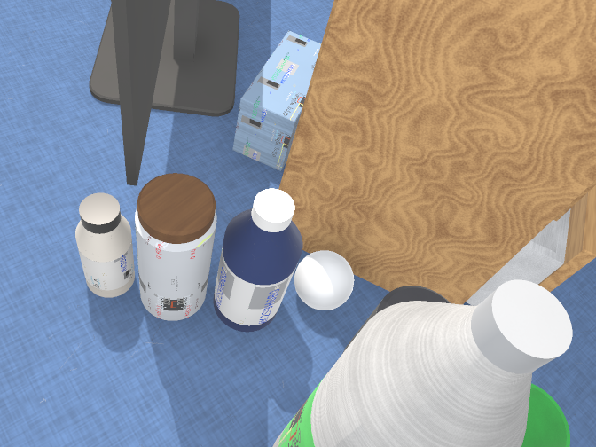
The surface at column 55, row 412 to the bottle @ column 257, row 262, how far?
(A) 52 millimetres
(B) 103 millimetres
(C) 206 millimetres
C
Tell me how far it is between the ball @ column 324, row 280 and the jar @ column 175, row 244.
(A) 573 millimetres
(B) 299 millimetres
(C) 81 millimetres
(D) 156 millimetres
D
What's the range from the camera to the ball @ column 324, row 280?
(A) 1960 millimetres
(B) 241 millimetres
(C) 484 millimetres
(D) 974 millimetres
C
